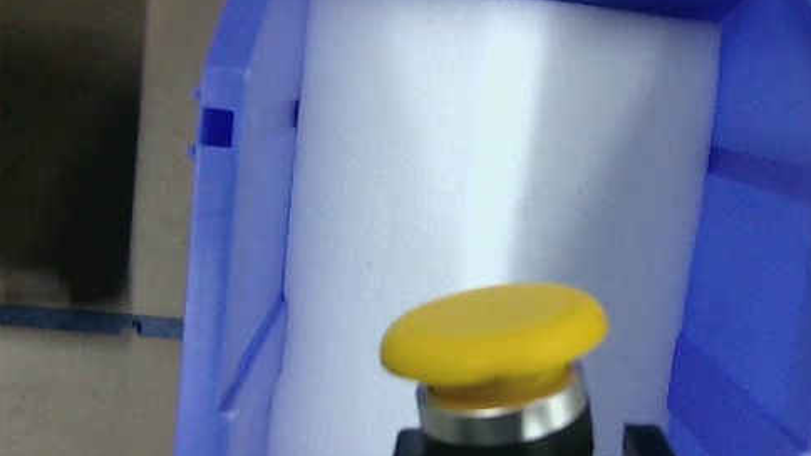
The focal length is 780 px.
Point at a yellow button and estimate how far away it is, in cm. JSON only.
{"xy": [491, 346], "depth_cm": 13.8}
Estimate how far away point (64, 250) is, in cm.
34.9
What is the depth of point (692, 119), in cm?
33.3
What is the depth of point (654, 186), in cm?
33.6
